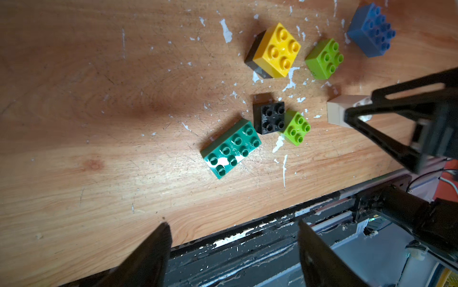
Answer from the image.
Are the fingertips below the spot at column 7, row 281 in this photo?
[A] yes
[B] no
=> [B]
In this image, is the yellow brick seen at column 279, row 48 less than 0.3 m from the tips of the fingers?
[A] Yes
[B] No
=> [A]
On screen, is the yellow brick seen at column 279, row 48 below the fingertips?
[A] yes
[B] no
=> [B]
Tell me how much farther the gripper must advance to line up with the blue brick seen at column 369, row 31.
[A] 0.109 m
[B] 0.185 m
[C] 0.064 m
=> [B]
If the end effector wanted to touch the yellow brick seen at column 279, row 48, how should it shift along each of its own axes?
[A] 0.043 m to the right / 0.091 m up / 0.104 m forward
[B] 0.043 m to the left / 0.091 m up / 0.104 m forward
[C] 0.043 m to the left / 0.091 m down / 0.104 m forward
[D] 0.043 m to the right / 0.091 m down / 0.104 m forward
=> [A]
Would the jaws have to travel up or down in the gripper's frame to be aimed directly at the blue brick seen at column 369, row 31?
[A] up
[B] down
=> [A]
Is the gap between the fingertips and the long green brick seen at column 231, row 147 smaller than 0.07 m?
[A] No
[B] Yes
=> [A]
